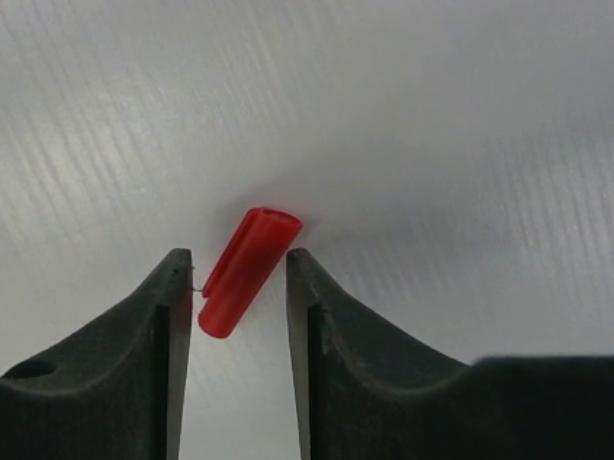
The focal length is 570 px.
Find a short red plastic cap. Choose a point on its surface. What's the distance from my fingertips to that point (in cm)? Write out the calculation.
Where the fingertips would meet: at (238, 261), depth ~ 15.0 cm
Short red plastic cap: at (267, 230), depth ~ 15.3 cm
Forward = object depth - fingertip depth = 15.3 - 15.0 = 0.3 cm
Right of the fingertips ~ 0.8 cm
Down from the fingertips ~ -0.8 cm
Total distance = sqrt(forward**2 + right**2 + down**2) = sqrt(0.3**2 + 0.8**2 + (-0.8)**2) = 1.2 cm
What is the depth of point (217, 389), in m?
0.178
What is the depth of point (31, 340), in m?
0.181
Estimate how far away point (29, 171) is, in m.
0.165
